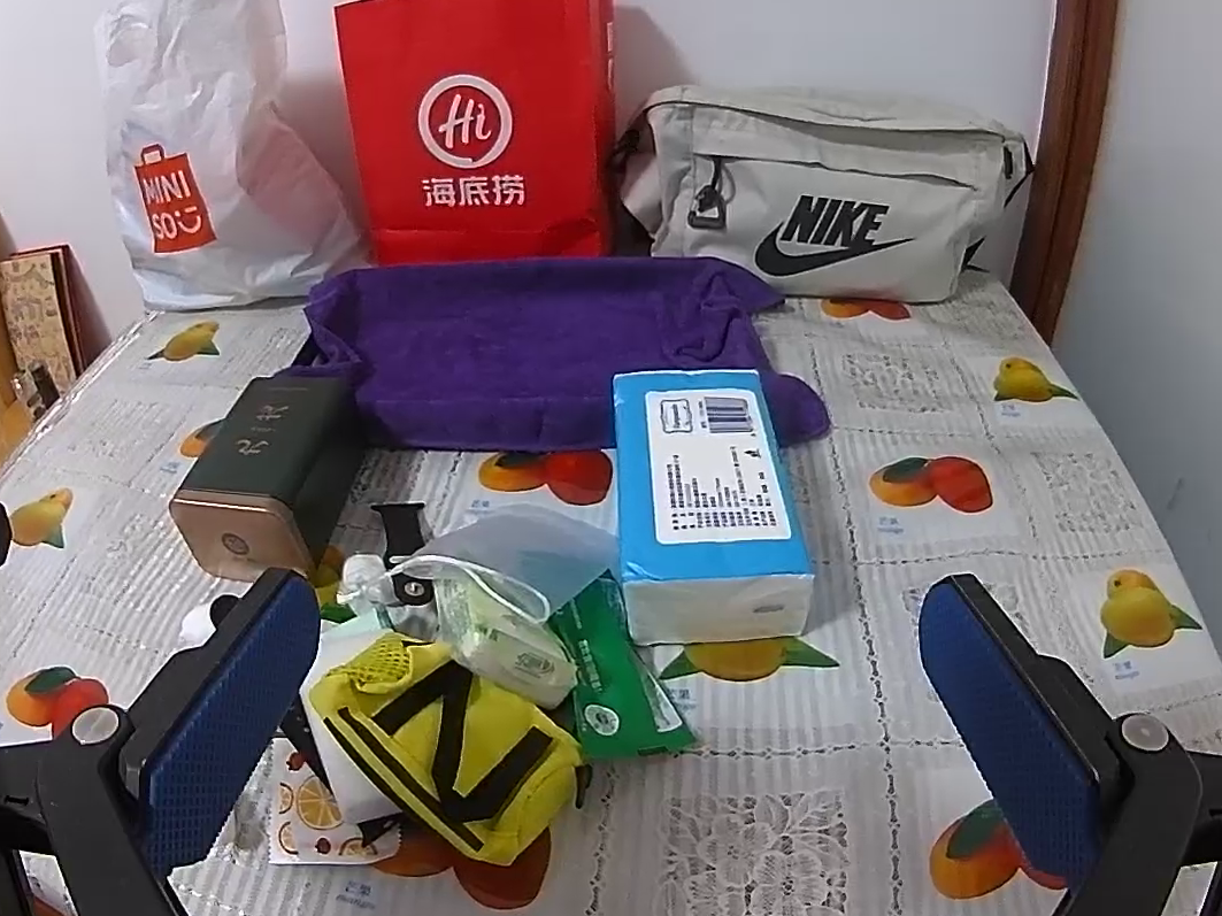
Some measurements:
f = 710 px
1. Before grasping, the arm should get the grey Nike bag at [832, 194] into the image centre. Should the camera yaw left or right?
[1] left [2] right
[2] right
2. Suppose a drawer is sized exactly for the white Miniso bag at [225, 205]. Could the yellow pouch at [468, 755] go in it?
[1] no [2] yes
[2] yes
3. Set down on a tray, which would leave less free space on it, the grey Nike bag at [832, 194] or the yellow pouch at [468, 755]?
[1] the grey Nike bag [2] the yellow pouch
[1] the grey Nike bag
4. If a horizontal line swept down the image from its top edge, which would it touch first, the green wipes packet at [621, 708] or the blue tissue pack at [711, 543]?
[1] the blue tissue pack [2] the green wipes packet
[1] the blue tissue pack
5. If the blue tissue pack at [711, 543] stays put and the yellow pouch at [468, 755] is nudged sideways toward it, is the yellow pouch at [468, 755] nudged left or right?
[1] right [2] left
[1] right
